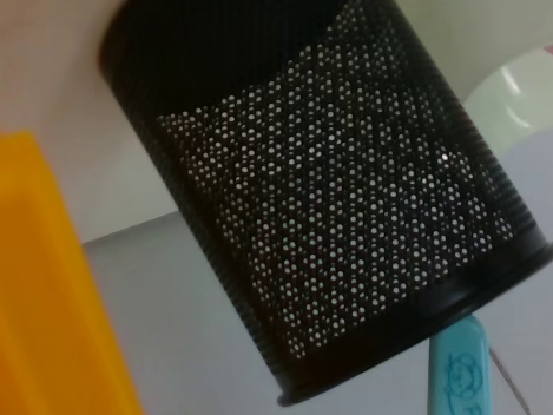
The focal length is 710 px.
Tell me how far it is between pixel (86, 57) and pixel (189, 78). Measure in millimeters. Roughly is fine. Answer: 36
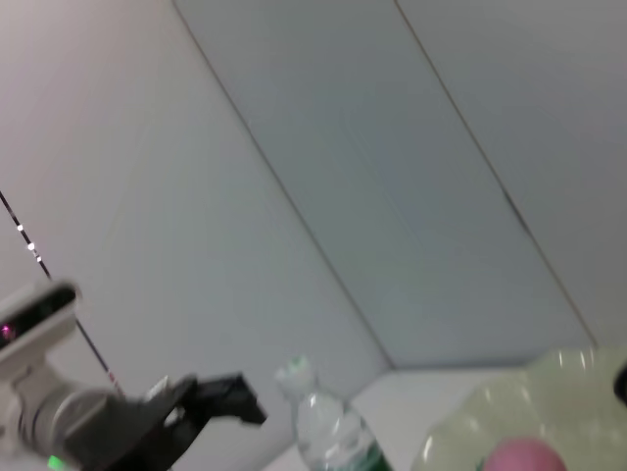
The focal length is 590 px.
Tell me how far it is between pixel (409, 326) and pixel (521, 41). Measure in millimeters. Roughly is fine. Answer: 466
